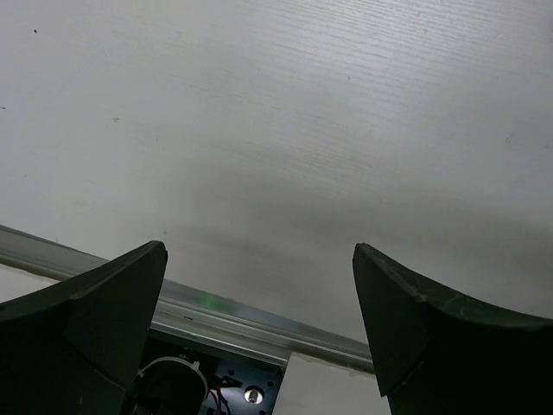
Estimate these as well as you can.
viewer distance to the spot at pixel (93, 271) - 0.106 metres
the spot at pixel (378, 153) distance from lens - 0.256 metres
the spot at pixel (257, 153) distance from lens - 0.271 metres
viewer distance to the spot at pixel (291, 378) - 0.329 metres
